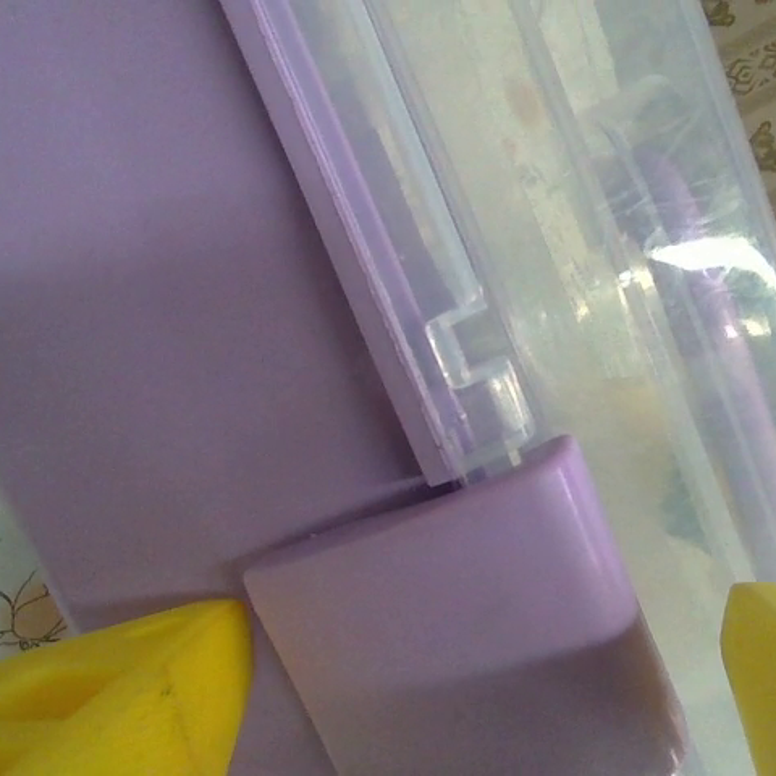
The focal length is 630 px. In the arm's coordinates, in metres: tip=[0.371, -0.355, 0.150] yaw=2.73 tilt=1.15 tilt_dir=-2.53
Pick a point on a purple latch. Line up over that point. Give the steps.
Purple latch: pixel (440, 615)
Spot straight below the gripper: (488, 619)
Gap right in the image: about -0.012 m
Gap up in the image: about -0.001 m
Image right, in the arm's axes = (cos(yaw), sin(yaw)) = (cos(2.73), sin(2.73)) = (-0.916, 0.400)
Image up, in the arm's axes = (-sin(yaw), cos(yaw)) = (-0.400, -0.916)
Move = gap right * image right + gap up * image up = -0.012 * (-0.916, 0.400) + (-0.001) * (-0.400, -0.916) = (0.011, -0.004) m
Target = tip + move = (0.371, -0.355) + (0.011, -0.004) = (0.382, -0.359) m
Length of the move = sqrt(0.011^2 + (-0.004)^2) = 0.012 m
Lined up to begin with (within 0.02 m)? 0.012 < 0.02, so yes
